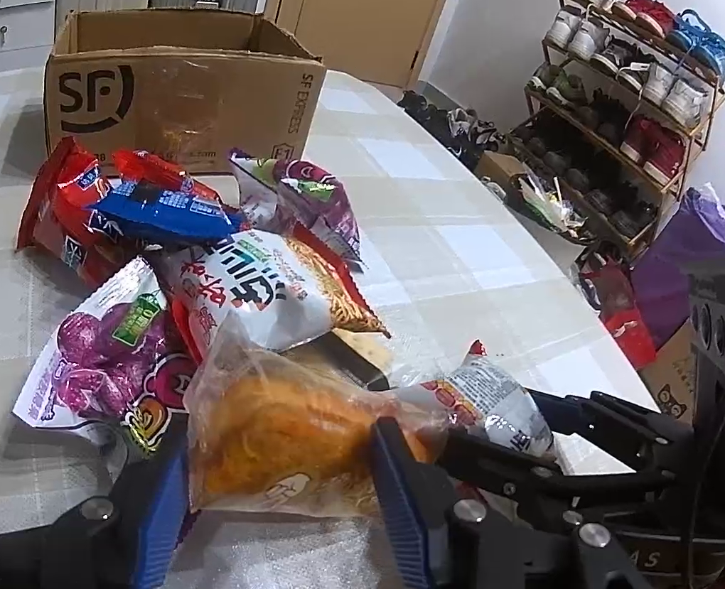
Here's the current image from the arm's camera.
(1) Quick one: depth of pixel 318,83? Use inches. Return JSON.
Solution: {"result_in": 12.6}
(2) If I'm looking through this camera, how far away is pixel 20,468? Use inches. Return JSON.
Solution: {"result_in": 5.4}
(3) What's the camera depth reading for pixel 380,543? Use inches. Return JSON.
Solution: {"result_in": 7.3}
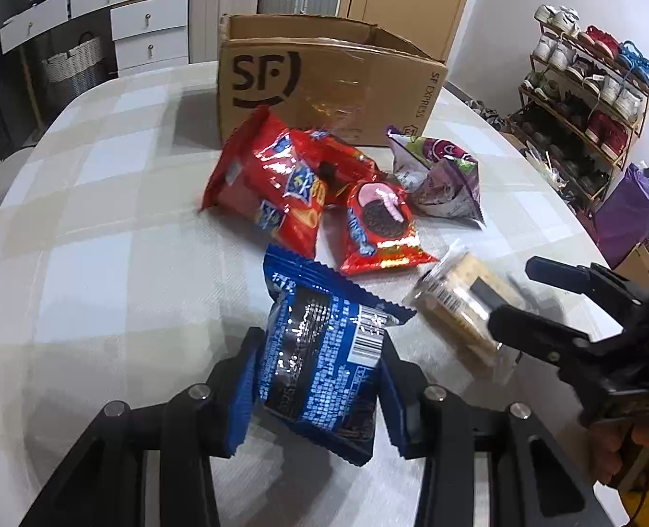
(4) Quick one: depth of pixel 498,87? Use inches. Return JSON.
Solution: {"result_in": 67.3}
(5) If I'm looking through this camera, how far away is pixel 470,133? Use inches. Return JSON.
Solution: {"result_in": 14.0}
(6) What's the camera depth reading for pixel 333,286? Use inches. Return JSON.
Solution: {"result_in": 4.6}
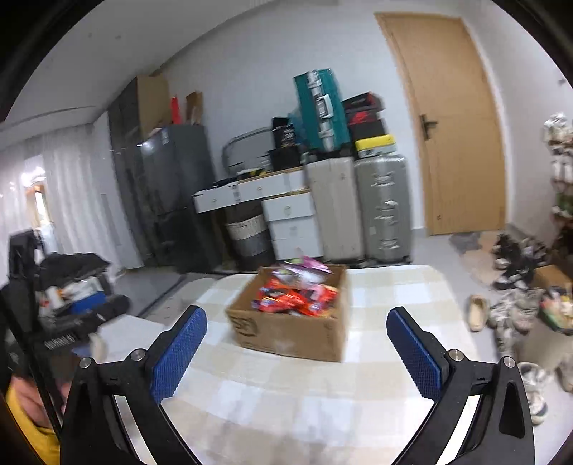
(7) Quick one: depth of pixel 456,282? Use inches. Return JSON.
Solution: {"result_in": 42.0}
(8) If I'm looking through this camera, how far away is pixel 438,195? Use inches. Return JSON.
Solution: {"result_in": 64.8}
(9) What's the camera depth reading for pixel 471,311? Use inches. Return JSON.
Solution: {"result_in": 31.1}
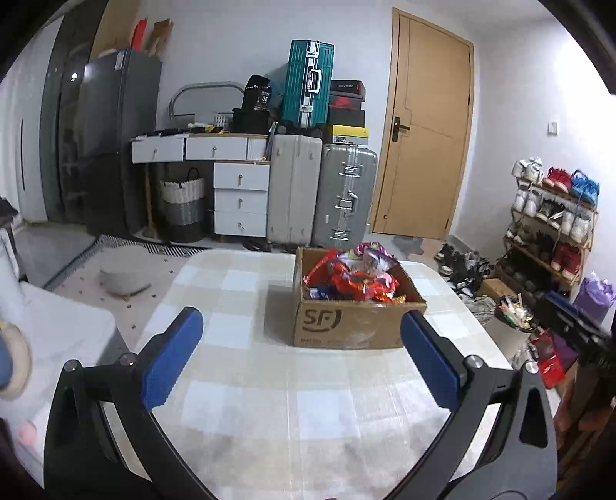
(10) Quick one: depth of pixel 262,150? Use inches. Return JSON.
Solution: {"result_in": 59.1}
(11) If I'm looking through this camera, how far away is pixel 246,143? Use inches. Return JSON.
Solution: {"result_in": 57.3}
(12) What's the camera depth reading for pixel 146,385? Use inches. Return JSON.
Solution: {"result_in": 2.0}
